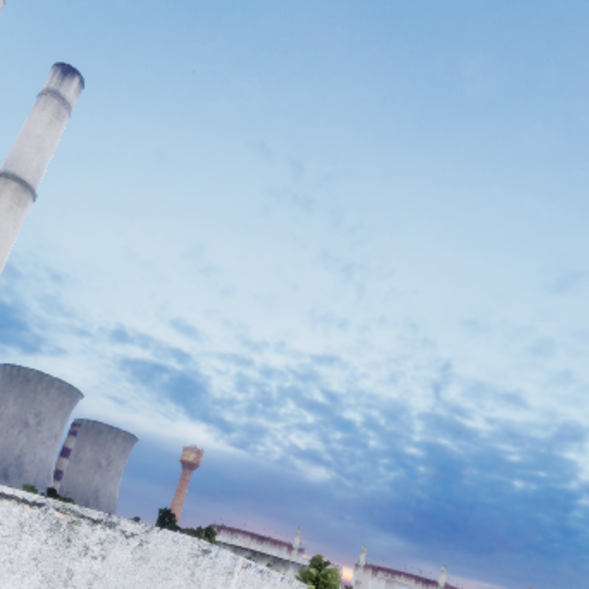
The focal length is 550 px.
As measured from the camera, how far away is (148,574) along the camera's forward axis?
26.1ft

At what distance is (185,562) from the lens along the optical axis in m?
8.00

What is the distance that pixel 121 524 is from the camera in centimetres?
838

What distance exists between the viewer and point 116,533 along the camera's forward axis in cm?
832

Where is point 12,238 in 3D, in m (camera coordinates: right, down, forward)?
(-15.77, -2.87, 30.67)

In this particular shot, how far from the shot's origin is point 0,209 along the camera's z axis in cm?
3026

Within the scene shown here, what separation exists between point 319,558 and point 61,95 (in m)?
34.3

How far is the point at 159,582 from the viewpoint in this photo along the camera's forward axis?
787 centimetres

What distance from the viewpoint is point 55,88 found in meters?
34.6

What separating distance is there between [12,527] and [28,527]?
288mm

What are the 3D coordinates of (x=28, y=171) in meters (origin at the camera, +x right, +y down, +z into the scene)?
(-15.16, -6.62, 31.91)

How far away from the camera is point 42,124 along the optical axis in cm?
3327

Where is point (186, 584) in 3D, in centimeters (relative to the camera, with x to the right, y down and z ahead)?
(-169, 456, 784)

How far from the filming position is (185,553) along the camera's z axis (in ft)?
26.5
